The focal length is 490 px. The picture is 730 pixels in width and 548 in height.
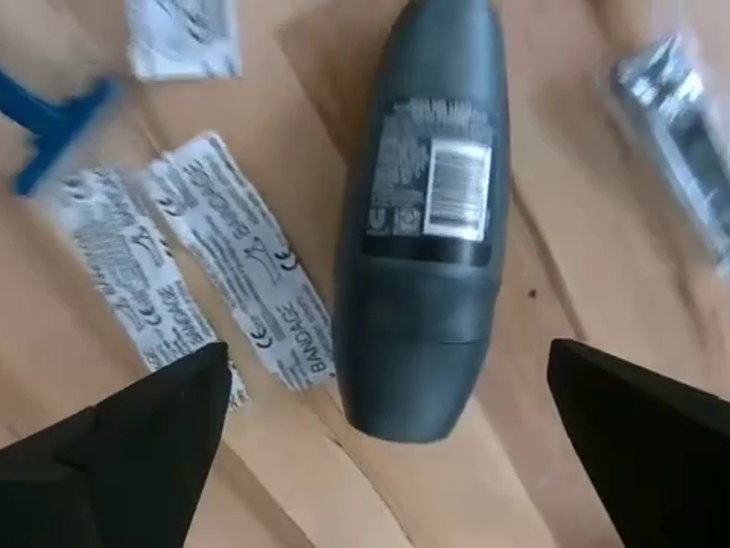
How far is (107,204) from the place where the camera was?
0.144 m

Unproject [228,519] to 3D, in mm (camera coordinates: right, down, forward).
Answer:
(-54, 98, 194)

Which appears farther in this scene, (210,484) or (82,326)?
(210,484)

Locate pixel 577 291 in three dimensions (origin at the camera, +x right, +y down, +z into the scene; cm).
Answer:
(7.1, 0.6, 16.5)

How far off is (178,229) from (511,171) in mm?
102

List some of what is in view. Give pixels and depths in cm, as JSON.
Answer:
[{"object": "silvery tube", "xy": [700, 145], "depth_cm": 14.6}, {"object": "dark oval container", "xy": [422, 229], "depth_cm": 12.5}, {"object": "blue razor", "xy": [15, 99], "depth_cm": 12.0}]

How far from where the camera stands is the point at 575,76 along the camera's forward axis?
0.140 meters

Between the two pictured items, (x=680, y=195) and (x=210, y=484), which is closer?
(x=680, y=195)

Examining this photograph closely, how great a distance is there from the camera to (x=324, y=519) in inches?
7.76

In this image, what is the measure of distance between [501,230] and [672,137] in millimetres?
59

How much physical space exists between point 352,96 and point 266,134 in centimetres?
2.6

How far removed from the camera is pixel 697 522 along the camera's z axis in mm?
69

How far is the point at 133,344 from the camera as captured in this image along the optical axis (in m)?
0.162

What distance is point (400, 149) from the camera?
4.90 inches

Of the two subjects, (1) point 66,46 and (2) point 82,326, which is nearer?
(1) point 66,46

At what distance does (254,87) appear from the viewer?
0.444ft

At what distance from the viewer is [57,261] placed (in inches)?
5.88

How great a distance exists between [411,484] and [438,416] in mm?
67
